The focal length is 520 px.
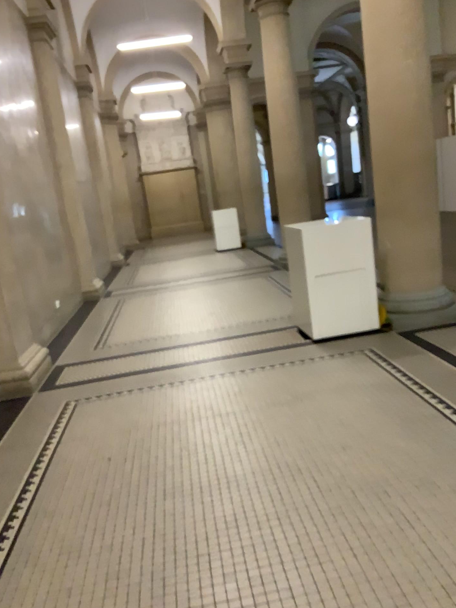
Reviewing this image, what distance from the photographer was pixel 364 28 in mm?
4281

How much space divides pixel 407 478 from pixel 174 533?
1.06m

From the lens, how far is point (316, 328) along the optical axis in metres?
4.47

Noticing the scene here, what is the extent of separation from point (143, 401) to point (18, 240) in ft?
6.60

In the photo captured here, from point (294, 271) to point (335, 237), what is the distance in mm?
466

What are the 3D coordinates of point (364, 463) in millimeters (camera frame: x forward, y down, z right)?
(2501, 769, 656)

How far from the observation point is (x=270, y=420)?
10.2 ft

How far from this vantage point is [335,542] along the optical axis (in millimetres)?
1994

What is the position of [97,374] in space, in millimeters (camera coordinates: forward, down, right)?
(4415, 601, -1111)

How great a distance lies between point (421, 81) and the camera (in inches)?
167

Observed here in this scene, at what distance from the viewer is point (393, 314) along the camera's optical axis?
4668 millimetres

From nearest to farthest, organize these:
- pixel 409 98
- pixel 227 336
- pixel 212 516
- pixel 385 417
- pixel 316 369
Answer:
pixel 212 516 < pixel 385 417 < pixel 316 369 < pixel 409 98 < pixel 227 336

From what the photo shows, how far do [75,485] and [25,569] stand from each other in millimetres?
603

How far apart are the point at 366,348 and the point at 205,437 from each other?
1.75 metres

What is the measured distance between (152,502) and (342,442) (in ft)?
3.35

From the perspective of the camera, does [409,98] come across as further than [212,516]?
Yes

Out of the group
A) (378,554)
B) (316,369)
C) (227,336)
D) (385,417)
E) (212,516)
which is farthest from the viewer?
(227,336)

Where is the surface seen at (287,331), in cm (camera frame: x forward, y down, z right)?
(484, 26, 55)

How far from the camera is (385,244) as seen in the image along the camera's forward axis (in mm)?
4581

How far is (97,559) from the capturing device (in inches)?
82.6

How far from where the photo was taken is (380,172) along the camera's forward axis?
441 cm

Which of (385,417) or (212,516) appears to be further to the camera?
(385,417)

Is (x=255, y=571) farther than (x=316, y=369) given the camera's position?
No
